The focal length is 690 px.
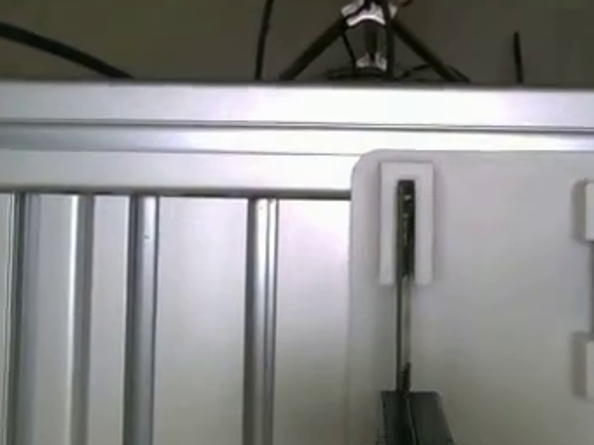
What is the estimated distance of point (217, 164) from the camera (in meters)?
0.23

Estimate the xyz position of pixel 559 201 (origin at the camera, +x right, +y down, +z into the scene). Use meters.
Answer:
(0.083, -0.006, 0.210)

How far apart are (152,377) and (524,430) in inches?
4.75

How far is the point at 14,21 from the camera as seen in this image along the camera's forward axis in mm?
1126

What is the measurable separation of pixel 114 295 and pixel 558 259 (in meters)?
0.14

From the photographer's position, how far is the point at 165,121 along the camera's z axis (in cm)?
23.2

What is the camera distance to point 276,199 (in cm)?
22.9

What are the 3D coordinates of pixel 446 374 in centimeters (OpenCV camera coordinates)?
(4.7, 4.7, 21.7)

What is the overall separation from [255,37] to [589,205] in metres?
0.94

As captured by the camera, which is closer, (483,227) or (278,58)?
(483,227)

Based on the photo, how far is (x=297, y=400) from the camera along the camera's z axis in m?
0.23

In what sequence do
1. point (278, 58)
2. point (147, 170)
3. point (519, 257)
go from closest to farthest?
point (519, 257) → point (147, 170) → point (278, 58)

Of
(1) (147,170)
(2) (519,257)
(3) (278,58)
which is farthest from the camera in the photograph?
(3) (278,58)

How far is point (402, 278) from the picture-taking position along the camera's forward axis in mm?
192

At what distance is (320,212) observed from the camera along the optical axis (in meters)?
0.23

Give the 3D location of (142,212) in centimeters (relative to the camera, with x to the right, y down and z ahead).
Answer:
(-5.1, -0.4, 23.5)

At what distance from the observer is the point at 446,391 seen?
217 millimetres

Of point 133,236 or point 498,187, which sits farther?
point 133,236

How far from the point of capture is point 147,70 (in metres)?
1.10

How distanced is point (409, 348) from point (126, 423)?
97mm

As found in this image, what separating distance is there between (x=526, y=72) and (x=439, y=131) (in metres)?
0.89

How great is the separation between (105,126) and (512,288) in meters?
0.14

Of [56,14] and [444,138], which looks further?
[56,14]
